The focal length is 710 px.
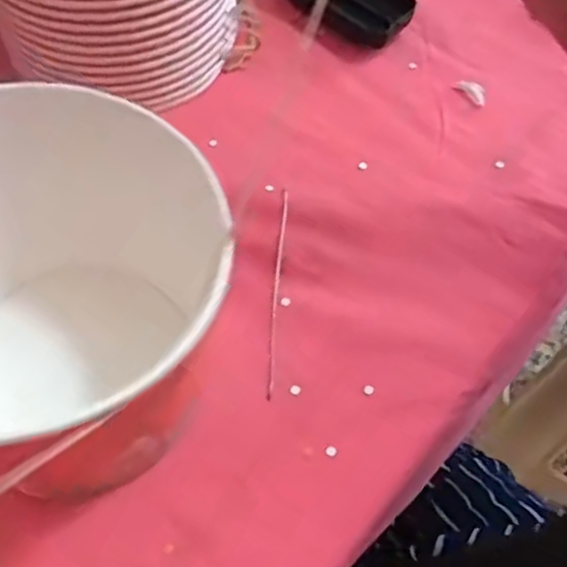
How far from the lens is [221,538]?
354mm

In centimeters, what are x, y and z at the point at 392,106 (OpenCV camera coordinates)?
(7.6, -12.4, 50.3)

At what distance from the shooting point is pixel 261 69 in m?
0.51

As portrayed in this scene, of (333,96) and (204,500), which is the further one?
(333,96)

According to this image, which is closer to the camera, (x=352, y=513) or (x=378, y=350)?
(x=352, y=513)

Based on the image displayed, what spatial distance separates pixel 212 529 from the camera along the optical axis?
13.99 inches

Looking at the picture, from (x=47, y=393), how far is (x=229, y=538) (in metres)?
0.12

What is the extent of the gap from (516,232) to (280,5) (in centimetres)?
25.0

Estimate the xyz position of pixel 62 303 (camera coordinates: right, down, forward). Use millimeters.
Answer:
(-120, 11, 385)

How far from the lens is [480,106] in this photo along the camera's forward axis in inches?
19.59

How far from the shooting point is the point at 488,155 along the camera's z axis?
1.573 ft

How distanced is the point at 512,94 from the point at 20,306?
1.164 feet

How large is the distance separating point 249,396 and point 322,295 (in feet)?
0.26

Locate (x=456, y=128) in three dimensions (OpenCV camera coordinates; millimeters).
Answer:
(119, -106, 492)

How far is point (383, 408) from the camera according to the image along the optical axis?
1.275 ft

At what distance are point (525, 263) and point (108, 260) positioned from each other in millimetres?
250

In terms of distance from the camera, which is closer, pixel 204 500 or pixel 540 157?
pixel 204 500

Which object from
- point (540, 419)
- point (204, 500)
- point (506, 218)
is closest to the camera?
point (204, 500)

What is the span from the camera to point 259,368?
0.39m

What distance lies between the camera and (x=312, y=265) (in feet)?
1.42

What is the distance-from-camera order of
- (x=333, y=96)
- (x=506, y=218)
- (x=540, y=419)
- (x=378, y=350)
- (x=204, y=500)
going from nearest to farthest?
(x=204, y=500) → (x=378, y=350) → (x=506, y=218) → (x=333, y=96) → (x=540, y=419)

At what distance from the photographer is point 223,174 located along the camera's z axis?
1.520 ft

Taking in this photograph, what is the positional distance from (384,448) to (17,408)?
0.640 feet
